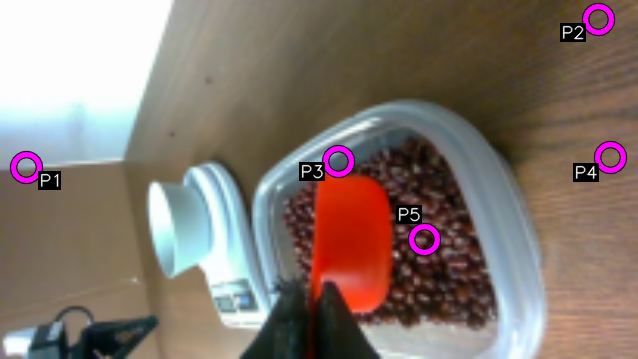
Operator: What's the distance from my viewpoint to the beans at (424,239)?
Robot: Roughly 16.1 cm.
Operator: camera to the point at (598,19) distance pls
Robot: Looks like 12.9 cm.
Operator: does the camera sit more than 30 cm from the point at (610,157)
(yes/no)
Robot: no
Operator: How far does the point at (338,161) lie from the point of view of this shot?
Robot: 17.6 cm, roughly.
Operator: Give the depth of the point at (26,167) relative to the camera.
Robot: Estimated at 97.6 cm.
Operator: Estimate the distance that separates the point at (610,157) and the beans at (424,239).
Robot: It's about 8.3 cm.
